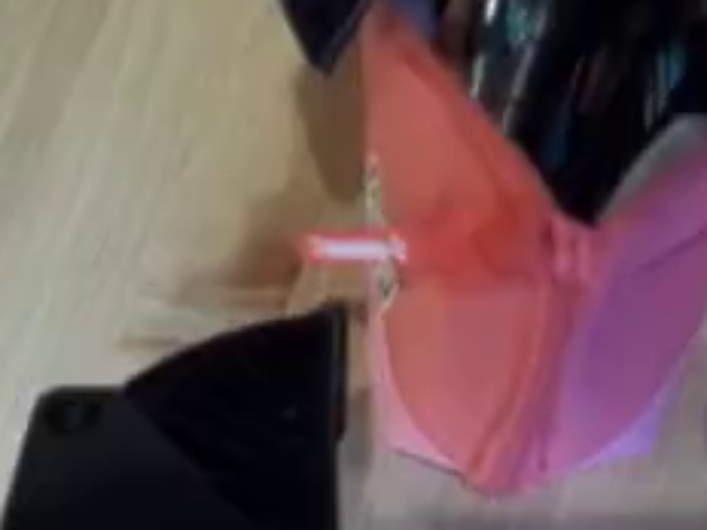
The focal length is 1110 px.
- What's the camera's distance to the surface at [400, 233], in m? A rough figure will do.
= 0.27
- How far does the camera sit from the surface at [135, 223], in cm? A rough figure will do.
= 34
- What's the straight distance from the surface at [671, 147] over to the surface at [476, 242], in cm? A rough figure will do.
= 5
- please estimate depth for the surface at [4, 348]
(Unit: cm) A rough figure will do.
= 34
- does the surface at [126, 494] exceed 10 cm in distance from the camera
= yes
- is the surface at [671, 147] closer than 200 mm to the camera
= no
